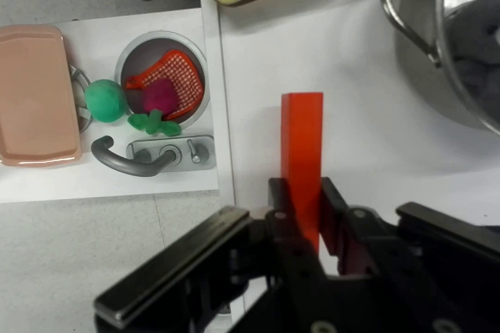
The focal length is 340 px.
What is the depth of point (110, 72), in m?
0.56
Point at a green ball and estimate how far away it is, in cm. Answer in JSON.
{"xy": [107, 104], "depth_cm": 52.3}
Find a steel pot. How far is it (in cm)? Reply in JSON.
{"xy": [423, 23], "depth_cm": 14.2}
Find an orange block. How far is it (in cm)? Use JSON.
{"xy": [300, 104], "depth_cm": 15.0}
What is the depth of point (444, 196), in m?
0.21
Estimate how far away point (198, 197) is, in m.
1.07
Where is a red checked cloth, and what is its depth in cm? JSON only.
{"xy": [175, 68], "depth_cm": 59.1}
